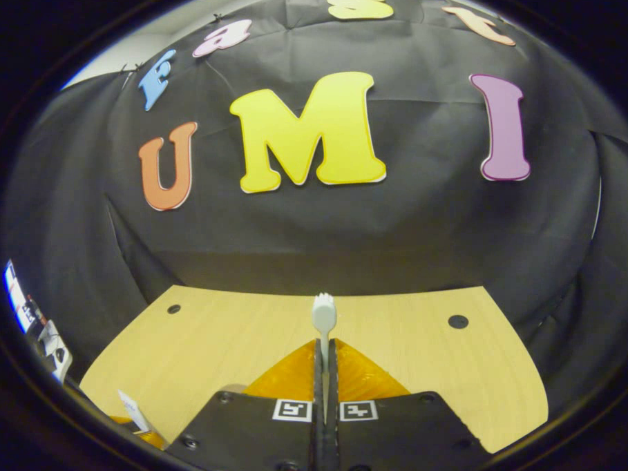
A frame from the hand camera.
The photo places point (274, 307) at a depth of 0.586m.
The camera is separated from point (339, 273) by 0.574m.
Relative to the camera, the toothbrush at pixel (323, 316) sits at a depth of 0.125m.
